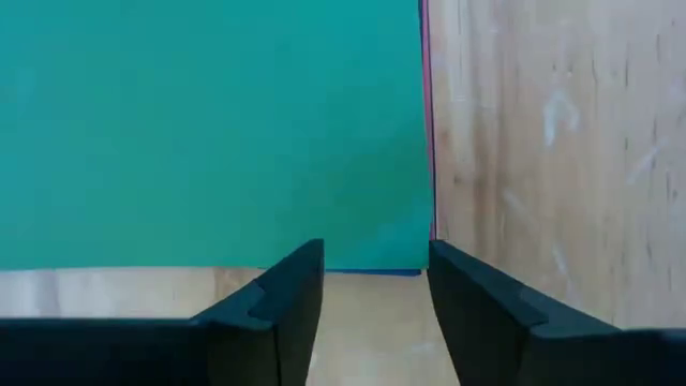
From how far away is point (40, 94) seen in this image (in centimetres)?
16.4

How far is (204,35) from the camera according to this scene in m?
0.149

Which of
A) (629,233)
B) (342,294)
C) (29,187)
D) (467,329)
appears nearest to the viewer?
(467,329)

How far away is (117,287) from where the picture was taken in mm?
178

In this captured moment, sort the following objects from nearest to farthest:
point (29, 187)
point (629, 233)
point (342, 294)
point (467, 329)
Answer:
point (467, 329) → point (629, 233) → point (342, 294) → point (29, 187)

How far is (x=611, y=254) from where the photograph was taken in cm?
11.5

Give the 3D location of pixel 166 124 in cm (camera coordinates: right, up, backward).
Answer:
(-8.1, 3.3, -15.6)

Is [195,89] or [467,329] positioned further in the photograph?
[195,89]

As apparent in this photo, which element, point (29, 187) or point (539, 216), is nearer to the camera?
point (539, 216)

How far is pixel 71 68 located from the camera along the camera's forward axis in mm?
161

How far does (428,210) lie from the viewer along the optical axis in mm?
132

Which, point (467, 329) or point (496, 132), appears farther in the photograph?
point (496, 132)

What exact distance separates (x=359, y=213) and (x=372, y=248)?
15 millimetres

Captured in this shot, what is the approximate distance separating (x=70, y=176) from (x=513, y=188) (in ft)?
0.650

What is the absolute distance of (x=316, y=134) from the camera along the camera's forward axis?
141 mm

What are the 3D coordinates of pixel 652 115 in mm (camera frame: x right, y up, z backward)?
(97, 26, -109)

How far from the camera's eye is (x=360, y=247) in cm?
14.0

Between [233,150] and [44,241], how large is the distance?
0.114m

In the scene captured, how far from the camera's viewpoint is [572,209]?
0.384ft

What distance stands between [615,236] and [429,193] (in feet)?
0.205

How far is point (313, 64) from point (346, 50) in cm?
1.4

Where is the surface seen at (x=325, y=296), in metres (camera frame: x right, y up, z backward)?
(-0.004, -0.021, -0.074)

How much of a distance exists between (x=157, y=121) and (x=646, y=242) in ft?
0.642
